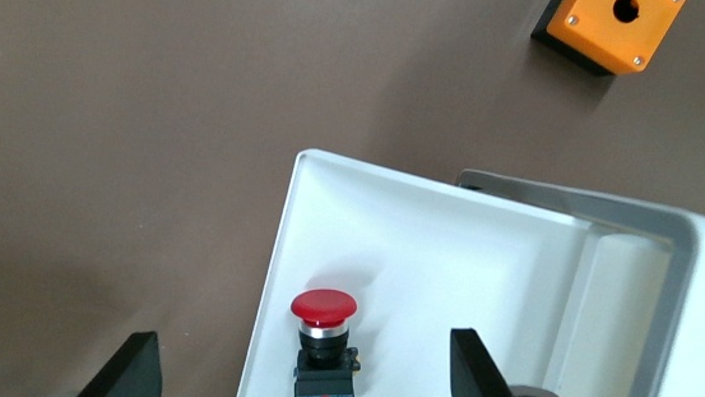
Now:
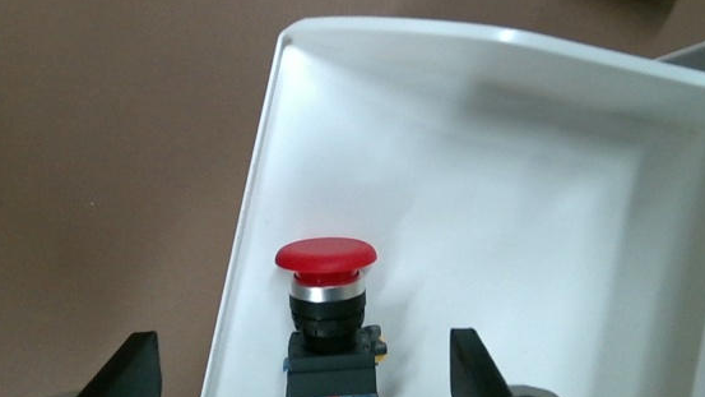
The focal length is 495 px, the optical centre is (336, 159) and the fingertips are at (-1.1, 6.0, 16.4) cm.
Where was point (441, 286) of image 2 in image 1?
[400, 322]
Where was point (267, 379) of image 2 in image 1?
[281, 380]
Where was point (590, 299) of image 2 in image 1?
[499, 335]
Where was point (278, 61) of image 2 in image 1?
[297, 169]
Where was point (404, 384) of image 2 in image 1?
[371, 386]
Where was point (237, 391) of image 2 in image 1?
[262, 387]
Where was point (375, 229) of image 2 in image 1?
[356, 284]
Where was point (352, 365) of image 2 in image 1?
[338, 377]
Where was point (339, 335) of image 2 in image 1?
[330, 358]
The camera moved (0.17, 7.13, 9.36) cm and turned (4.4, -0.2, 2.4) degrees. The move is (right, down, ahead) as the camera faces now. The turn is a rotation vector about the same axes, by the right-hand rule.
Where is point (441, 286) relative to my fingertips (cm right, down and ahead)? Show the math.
Match in image 1: (400, 322)
Lens distortion: small
With the camera's turn undone = (400, 322) rotated by (-4.4, 0.2, -2.4) degrees = (411, 362)
Parallax in y = 362 - 286 = 76 px
Pixels from centre = 362 - 159 = 203 px
Depth = (focal length · move down - pixels from centre · move ahead) / parallax = (495 · 7.13 - 203 · 9.36) / 76 = (3529.35 - 1900.08) / 76 = 1629.27 / 76 = 21.4 cm
Right of the camera = (x - centre x) · depth / focal length = (441 - 336) · 21.4 / 495 = 4.5 cm
Down from the camera = (y - centre y) · depth / focal length = (286 - 159) · 21.4 / 495 = 5.5 cm
Offset = (right, down, depth) - fingertips = (4.5, 5.5, 21.4) - (-1.1, 6.0, 16.4) = (5.6, -0.5, 5.0) cm
Between the fingers? no
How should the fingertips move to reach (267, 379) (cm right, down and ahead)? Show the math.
Match in image 1: (281, 380)
Lens distortion: small
With the camera's turn undone = (281, 380) rotated by (-4.4, 0.2, -2.4) degrees = (291, 429)
Parallax in y = 429 - 379 = 50 px
Pixels from centre = 429 - 159 = 270 px
Depth = (focal length · move down - pixels from centre · move ahead) / parallax = (495 · 7.13 - 270 · 9.36) / 50 = (3529.35 - 2527.2) / 50 = 1002.15 / 50 = 20.0 cm
Right of the camera = (x - centre x) · depth / focal length = (267 - 336) · 20.0 / 495 = -2.8 cm
Down from the camera = (y - centre y) · depth / focal length = (379 - 159) · 20.0 / 495 = 8.9 cm
Offset = (right, down, depth) - fingertips = (-2.8, 8.9, 20.0) - (-1.1, 6.0, 16.4) = (-1.7, 2.9, 3.6) cm
Between the fingers? no
